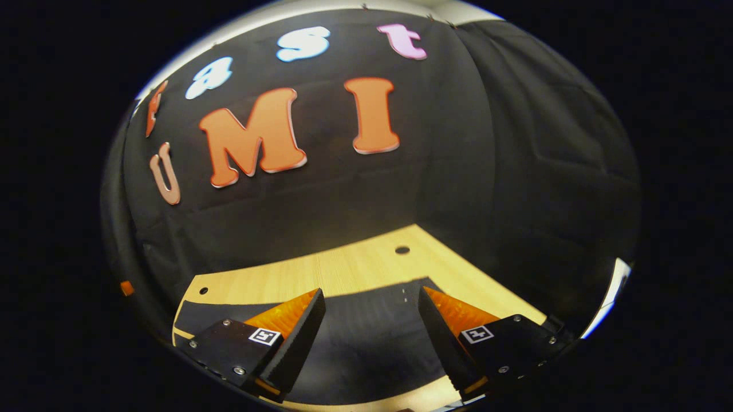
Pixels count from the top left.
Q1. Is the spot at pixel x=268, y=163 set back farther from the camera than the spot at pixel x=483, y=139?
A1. No

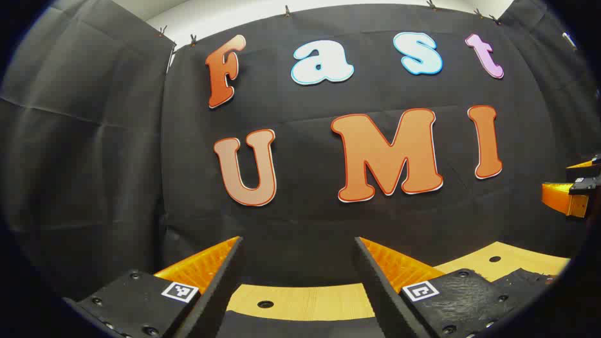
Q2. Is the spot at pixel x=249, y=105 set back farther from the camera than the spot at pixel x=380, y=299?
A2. Yes

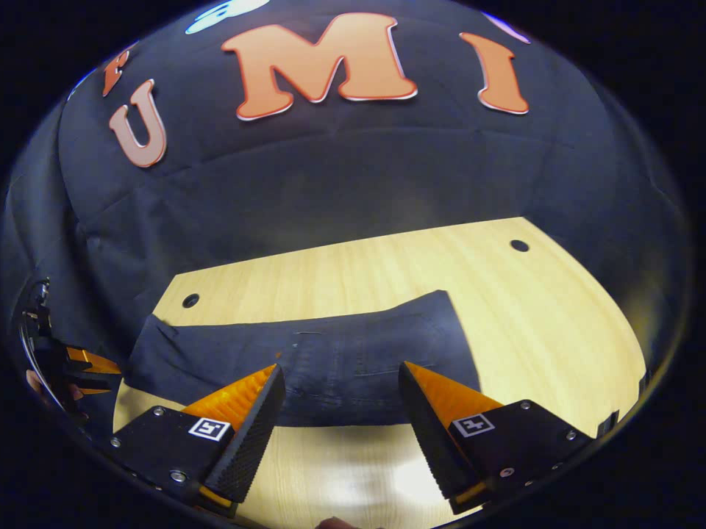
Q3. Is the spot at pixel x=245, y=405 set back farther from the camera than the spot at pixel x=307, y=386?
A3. No

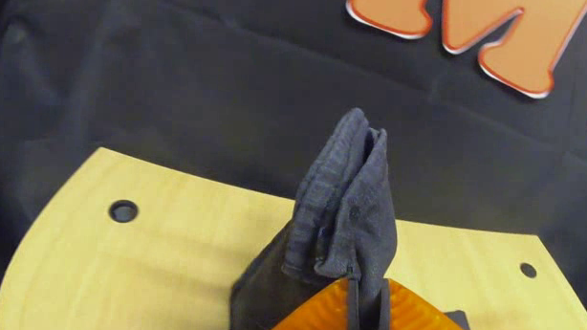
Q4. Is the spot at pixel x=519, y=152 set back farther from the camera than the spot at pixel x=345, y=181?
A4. Yes

